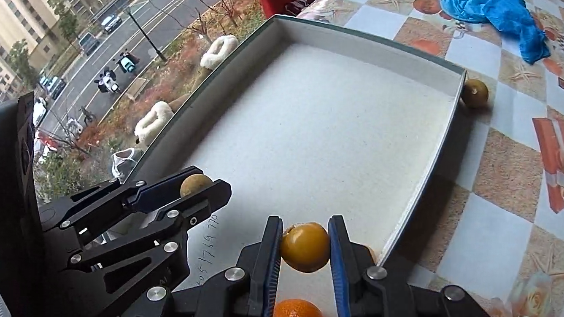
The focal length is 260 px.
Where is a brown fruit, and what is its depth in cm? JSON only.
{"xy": [475, 94], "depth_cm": 17.6}
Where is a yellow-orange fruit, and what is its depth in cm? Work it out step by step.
Position in the image: (305, 247)
Opposite edges: (305, 222), (305, 273)
Apparent size = 273 − 222 = 51 px
Real size ≈ 2.2 cm
Distance = focal length × real size / apparent size = 260 × 2.2 / 51 = 11.2 cm
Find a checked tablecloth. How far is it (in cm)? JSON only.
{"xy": [521, 167], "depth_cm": 15.6}
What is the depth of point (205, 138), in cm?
23.8
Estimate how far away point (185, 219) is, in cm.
12.9
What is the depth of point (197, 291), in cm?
7.4
